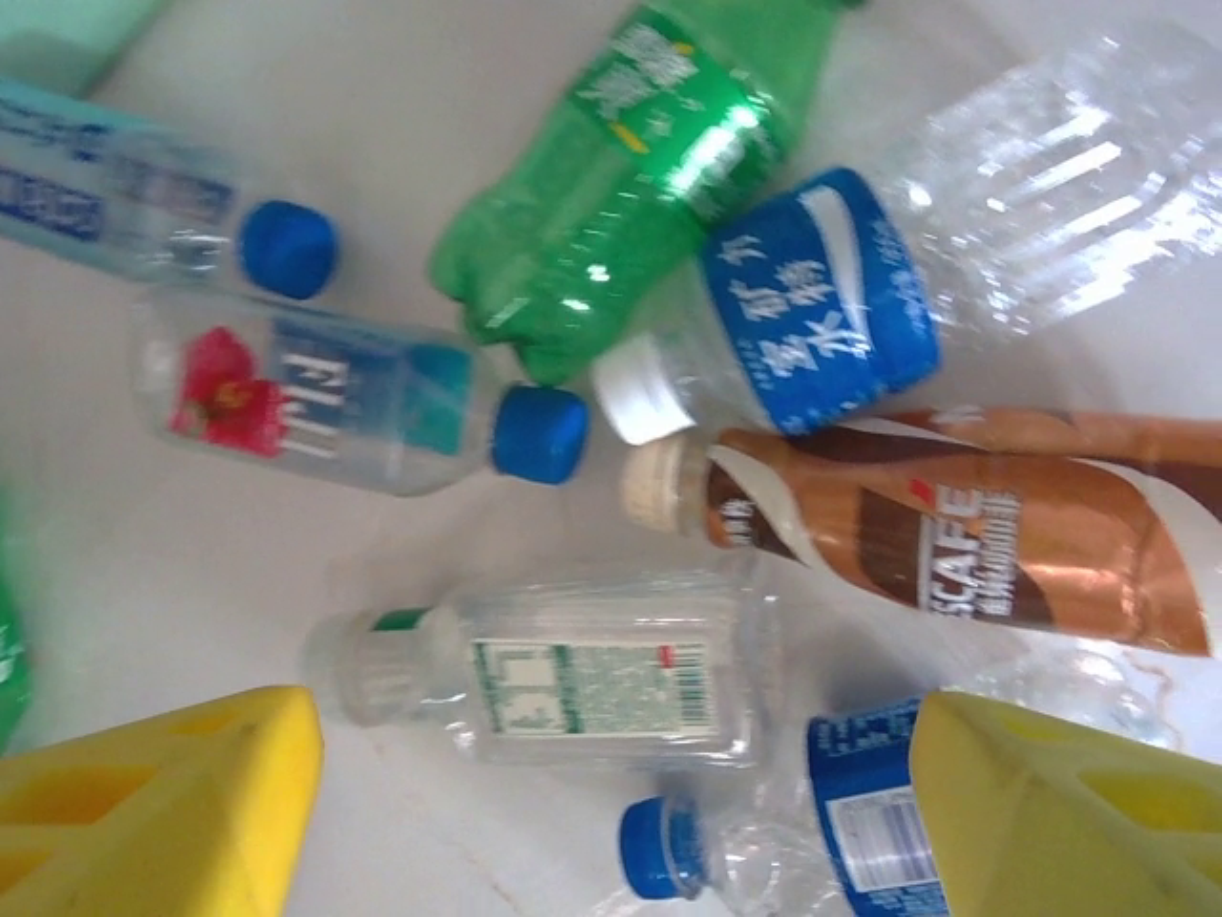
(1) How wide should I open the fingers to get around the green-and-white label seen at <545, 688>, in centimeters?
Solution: 2.7
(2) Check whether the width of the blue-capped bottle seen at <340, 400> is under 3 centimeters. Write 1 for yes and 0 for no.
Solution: 0
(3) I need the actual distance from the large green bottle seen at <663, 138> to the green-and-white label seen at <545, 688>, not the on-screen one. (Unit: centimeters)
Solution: 15.2
